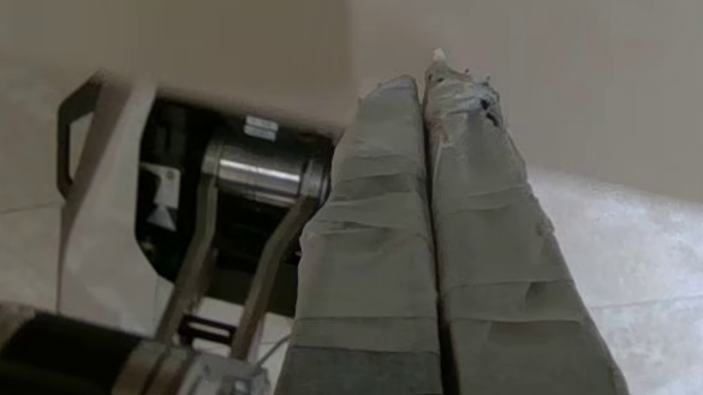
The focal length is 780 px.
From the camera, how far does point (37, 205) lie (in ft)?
4.63

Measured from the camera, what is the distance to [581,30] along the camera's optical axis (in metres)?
0.22

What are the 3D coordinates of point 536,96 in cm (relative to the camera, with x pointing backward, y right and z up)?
(-23.5, 5.7, 3.1)

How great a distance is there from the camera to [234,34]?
242 mm

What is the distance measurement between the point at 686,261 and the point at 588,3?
1.10 meters

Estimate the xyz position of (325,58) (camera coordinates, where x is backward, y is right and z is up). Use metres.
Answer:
(-0.240, -0.008, 0.044)

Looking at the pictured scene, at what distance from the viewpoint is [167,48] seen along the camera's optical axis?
0.816 feet

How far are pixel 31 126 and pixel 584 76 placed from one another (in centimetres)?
126.3

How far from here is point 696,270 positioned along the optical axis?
1.22m

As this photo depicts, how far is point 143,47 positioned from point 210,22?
0.084 feet

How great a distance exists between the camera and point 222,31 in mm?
243

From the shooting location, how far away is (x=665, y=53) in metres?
0.22

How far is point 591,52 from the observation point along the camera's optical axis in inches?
8.90

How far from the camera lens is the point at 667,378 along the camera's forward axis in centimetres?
131.8

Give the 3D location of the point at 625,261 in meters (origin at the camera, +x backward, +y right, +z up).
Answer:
(-1.231, 0.436, -0.099)
